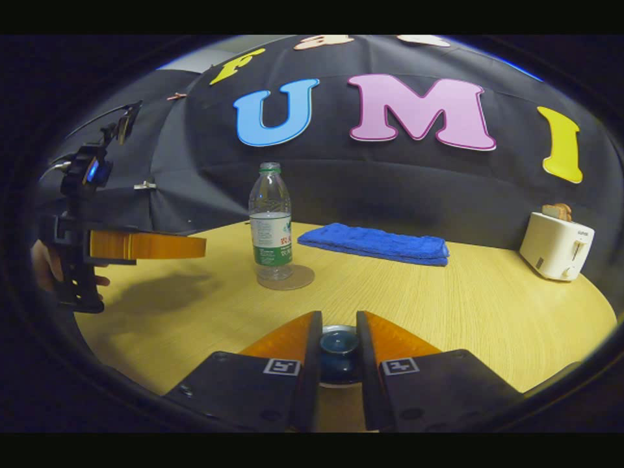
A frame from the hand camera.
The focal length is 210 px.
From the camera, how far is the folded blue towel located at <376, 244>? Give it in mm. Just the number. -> 475
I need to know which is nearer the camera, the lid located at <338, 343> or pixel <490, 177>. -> lid located at <338, 343>
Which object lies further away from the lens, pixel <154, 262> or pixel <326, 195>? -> pixel <326, 195>
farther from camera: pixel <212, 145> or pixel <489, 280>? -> pixel <212, 145>
